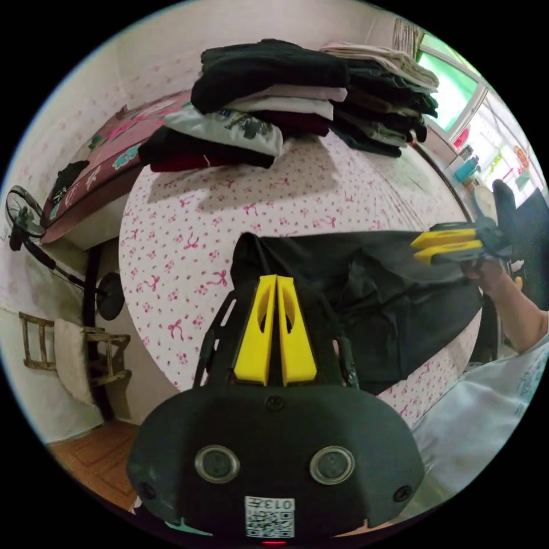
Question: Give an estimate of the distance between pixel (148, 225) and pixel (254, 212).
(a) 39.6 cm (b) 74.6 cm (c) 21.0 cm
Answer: c

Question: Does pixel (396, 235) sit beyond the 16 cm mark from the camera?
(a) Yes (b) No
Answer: a

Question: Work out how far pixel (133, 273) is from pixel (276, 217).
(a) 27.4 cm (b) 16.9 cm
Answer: a

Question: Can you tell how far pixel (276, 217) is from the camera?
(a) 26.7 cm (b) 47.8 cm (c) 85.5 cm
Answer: a

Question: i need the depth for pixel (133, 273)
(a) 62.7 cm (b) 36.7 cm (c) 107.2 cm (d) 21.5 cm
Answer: d

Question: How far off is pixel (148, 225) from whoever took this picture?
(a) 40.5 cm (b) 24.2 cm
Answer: b

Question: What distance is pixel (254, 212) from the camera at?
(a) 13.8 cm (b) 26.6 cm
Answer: b

